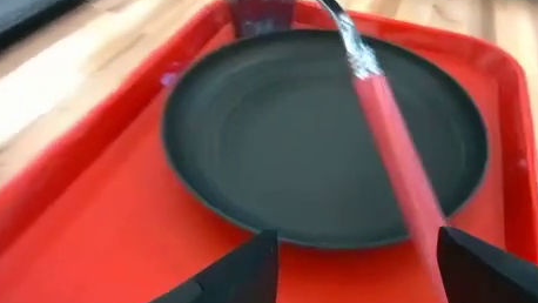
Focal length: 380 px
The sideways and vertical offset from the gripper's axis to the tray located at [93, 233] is 16 centimetres to the left and 6 centimetres down.
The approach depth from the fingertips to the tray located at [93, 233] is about 13 centimetres.
